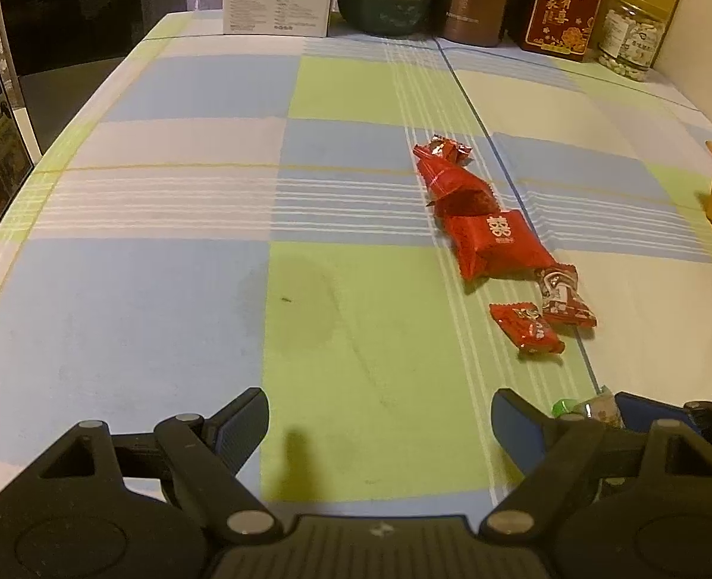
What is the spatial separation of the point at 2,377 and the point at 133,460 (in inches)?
6.56

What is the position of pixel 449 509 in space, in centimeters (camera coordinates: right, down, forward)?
(3.9, 9.4, 17.0)

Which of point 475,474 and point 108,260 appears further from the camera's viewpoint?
point 108,260

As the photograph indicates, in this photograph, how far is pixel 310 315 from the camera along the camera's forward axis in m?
0.23

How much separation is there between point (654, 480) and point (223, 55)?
0.52 meters

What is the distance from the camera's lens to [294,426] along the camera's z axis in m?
0.19

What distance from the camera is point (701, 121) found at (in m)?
0.51

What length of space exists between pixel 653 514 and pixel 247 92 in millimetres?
417

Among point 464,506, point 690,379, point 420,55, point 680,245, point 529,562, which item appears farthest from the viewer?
point 420,55

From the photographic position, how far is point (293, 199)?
285mm

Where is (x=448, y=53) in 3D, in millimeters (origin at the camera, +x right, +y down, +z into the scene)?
(113, -295, 493)

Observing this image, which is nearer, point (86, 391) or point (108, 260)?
point (86, 391)

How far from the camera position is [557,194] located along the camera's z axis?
12.66 inches

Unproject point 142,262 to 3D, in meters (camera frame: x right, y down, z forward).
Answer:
(-0.125, -0.016, 0.239)

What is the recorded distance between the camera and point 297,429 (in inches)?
7.42

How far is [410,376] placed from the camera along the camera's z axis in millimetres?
211

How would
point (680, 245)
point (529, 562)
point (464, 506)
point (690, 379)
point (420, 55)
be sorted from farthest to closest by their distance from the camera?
1. point (420, 55)
2. point (680, 245)
3. point (690, 379)
4. point (464, 506)
5. point (529, 562)

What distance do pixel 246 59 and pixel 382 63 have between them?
0.488 feet

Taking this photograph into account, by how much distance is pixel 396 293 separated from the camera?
9.57 inches

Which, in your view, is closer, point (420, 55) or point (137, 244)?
point (137, 244)

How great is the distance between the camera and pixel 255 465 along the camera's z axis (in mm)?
175

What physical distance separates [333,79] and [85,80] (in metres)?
0.58

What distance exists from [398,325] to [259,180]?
0.470ft
